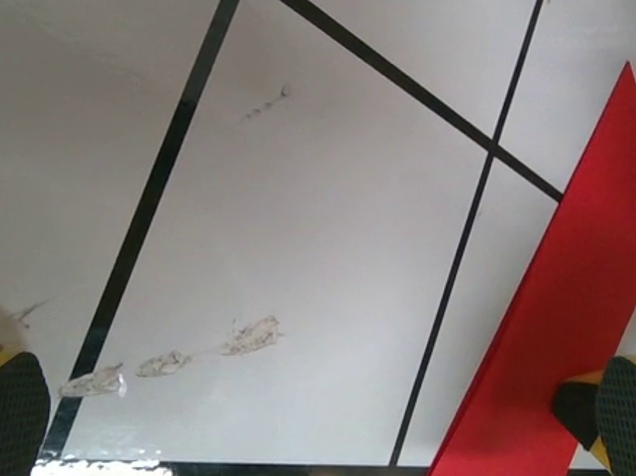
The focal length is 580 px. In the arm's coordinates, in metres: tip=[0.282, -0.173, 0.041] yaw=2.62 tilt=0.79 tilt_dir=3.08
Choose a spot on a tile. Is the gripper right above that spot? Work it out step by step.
Tile: pixel (314, 205)
Where the gripper would land: (213, 320)
Gap right in the image ≈ 0.027 m
Gap up in the image ≈ 0.021 m
Image right, in the arm's axes = (cos(yaw), sin(yaw)) = (cos(2.62), sin(2.62)) = (-0.867, 0.498)
Image up, in the arm's axes = (-sin(yaw), cos(yaw)) = (-0.498, -0.867)
Move = gap right × image right + gap up × image up = 0.027 × (-0.867, 0.498) + 0.021 × (-0.498, -0.867) = (-0.034, -0.005) m
New position = tip + move = (0.282, -0.173) + (-0.034, -0.005) = (0.248, -0.178) m
Length of the move = √((-0.034)² + (-0.005)²) = 0.034 m
Lined up (within 0.02 m)? 0.034 ≥ 0.02, so no
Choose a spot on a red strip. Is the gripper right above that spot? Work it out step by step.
Red strip: pixel (572, 305)
Where the gripper would land: (213, 320)
Gap right in the image ≈ 0.160 m
Gap up in the image ≈ -0.037 m (measured parallel to the ground, though from here the point appears above the landing spot)
Image right, in the arm's axes = (cos(yaw), sin(yaw)) = (cos(2.62), sin(2.62)) = (-0.867, 0.498)
Image up, in the arm's axes = (-sin(yaw), cos(yaw)) = (-0.498, -0.867)
Move = gap right × image right + gap up × image up = 0.160 × (-0.867, 0.498) + (-0.037) × (-0.498, -0.867) = (-0.120, 0.112) m
New position = tip + move = (0.282, -0.173) + (-0.120, 0.112) = (0.162, -0.061) m
Length of the move = √((-0.120)² + 0.112²) = 0.164 m
Lined up (within 0.02 m)? 0.164 ≥ 0.02, so no
